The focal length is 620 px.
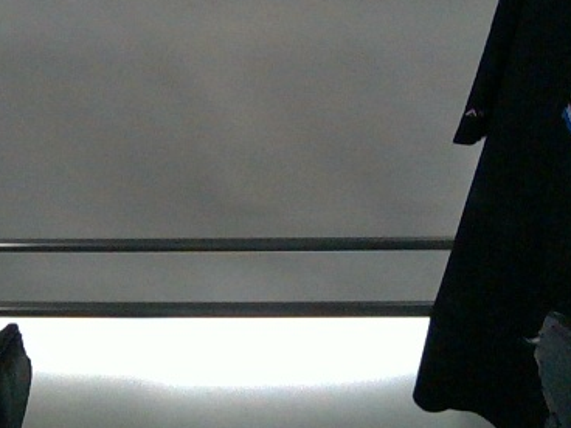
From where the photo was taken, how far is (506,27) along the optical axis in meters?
0.66

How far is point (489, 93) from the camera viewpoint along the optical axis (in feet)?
2.30

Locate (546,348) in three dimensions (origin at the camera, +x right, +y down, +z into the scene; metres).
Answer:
(0.041, 0.021, 0.104)

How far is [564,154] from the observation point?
66.5 cm

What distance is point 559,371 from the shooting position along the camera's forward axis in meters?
0.10

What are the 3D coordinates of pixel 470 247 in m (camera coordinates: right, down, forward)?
(0.231, 0.041, 0.809)

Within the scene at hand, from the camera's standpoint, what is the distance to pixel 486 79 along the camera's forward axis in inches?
27.29

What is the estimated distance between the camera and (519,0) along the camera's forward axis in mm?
646

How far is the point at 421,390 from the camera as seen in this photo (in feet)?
3.27

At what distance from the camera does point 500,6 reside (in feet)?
2.16

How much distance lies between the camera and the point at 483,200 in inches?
30.08
